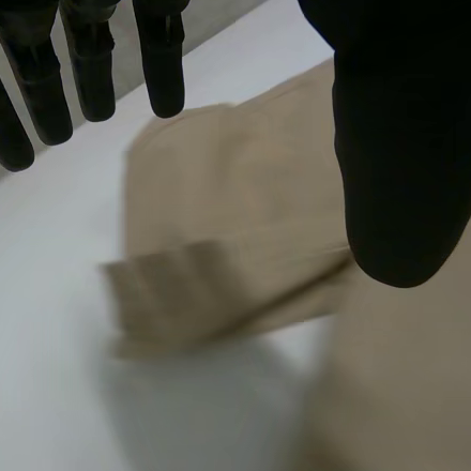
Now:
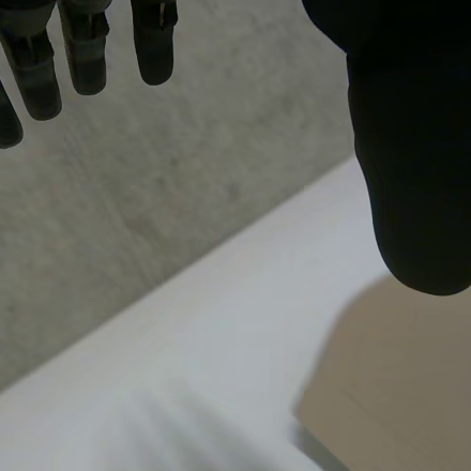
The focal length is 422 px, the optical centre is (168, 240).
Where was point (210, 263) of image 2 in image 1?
[192, 60]
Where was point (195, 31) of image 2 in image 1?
out of view
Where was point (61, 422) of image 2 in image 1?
[58, 199]
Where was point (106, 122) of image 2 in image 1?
out of view
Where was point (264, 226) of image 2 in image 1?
[250, 21]
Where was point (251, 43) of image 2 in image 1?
out of view
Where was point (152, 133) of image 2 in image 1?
out of view
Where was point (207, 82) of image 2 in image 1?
out of view
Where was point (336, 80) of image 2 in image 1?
out of view
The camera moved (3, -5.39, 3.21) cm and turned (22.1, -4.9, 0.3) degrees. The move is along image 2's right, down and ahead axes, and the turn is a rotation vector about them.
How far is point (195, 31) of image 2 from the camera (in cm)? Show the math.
Match in image 1: out of view, so can't triangulate
Depth ≈ 71.6 cm
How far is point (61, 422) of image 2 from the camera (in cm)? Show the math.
Match in image 1: (58, 199)
Lens distortion: small
Without the rotation = (58, 199) rotated by (-22.1, 4.9, -0.3) degrees = (93, 365)
Shift in y = 365 - 422 = -57 px
Pixels from centre = 365 - 240 = 125 px
Depth = (focal length * move down - pixels from centre * move ahead) / shift = (422 * (-5.39) - 125 * 3.21) / (-57) = (-2274.58 - 401.25) / (-57) = -2675.83 / (-57) = 46.9 cm
